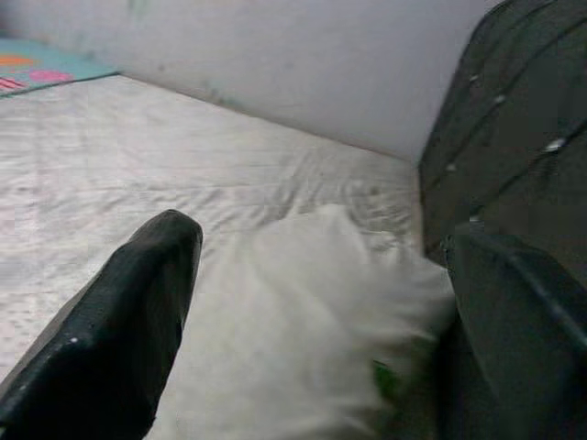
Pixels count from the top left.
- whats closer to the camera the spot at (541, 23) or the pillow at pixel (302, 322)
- The pillow at pixel (302, 322).
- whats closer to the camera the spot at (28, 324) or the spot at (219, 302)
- The spot at (219, 302).
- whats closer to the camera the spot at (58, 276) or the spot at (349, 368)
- The spot at (349, 368).
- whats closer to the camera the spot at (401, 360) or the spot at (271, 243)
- The spot at (401, 360).
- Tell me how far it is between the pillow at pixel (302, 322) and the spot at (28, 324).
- 383 mm.
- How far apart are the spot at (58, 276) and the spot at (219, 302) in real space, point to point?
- 338 mm.
